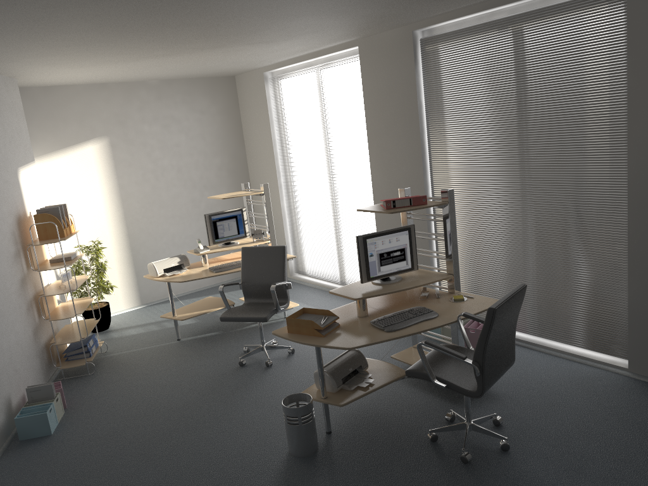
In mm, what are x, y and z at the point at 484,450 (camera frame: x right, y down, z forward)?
(1034, 1340, 3618)

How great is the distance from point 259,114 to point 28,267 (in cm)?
376

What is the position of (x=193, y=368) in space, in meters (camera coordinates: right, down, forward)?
(-1.26, 1.22, 5.45)

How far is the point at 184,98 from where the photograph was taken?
780cm

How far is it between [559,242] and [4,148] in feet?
16.7

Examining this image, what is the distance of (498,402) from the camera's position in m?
4.18

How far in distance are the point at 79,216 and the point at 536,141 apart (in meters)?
5.50

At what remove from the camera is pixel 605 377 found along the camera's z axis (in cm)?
436

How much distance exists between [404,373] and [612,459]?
1.44 m

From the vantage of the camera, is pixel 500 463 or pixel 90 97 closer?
pixel 500 463

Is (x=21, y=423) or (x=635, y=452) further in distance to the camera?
(x=21, y=423)

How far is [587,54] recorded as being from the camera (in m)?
4.14

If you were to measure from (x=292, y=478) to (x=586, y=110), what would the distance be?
133 inches

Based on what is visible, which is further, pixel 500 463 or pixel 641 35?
pixel 641 35

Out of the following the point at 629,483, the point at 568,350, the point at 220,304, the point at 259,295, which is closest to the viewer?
the point at 629,483

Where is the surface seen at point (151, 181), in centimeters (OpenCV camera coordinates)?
(-235, -84, 763)

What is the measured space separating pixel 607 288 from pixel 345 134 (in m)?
3.49

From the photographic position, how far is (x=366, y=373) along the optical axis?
4.23m

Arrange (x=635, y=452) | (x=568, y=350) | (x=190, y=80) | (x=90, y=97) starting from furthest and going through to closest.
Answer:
(x=190, y=80), (x=90, y=97), (x=568, y=350), (x=635, y=452)

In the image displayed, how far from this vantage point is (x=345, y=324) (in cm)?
408

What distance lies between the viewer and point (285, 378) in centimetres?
500

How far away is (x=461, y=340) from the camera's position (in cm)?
457

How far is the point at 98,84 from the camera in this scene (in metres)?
7.11
